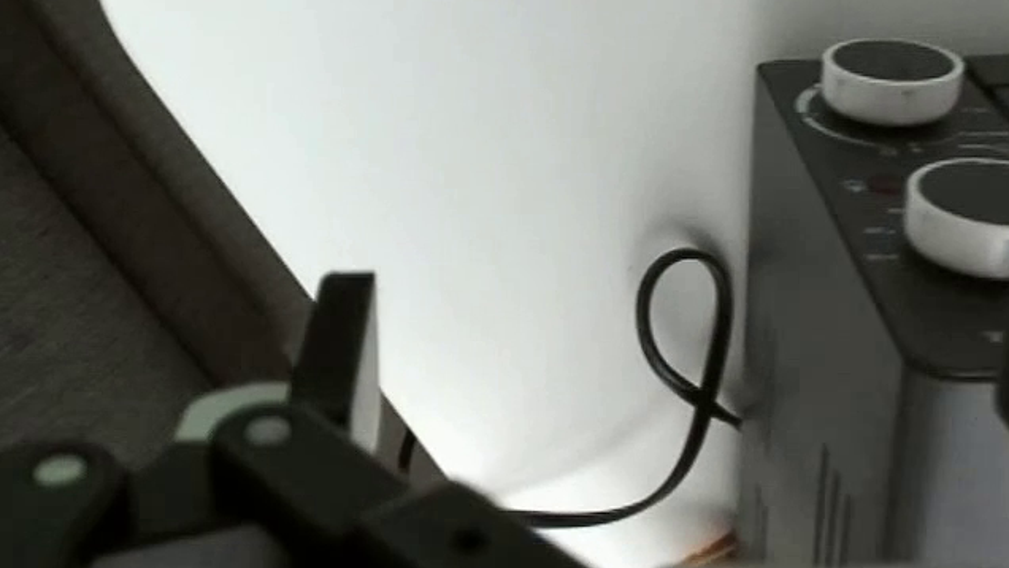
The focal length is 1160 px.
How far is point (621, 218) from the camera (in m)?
0.47
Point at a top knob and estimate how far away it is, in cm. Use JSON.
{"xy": [889, 78], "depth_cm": 35.5}
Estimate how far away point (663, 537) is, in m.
0.53
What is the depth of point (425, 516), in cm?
9.4
